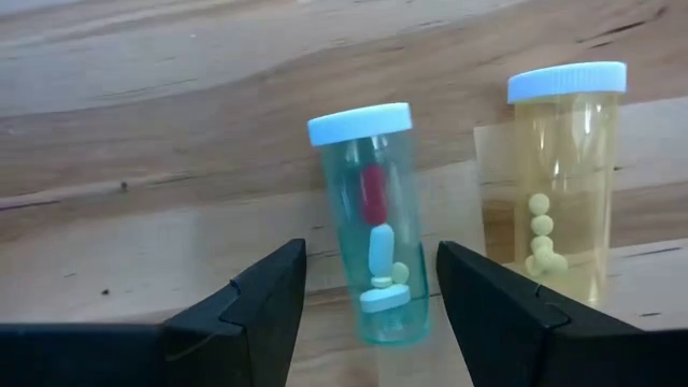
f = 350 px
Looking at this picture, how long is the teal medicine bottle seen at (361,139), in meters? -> about 0.068 meters
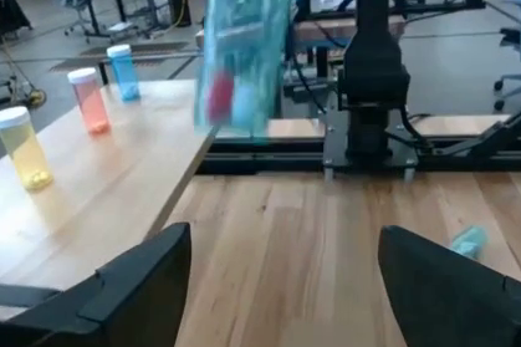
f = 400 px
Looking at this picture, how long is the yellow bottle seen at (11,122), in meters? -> about 0.063 meters
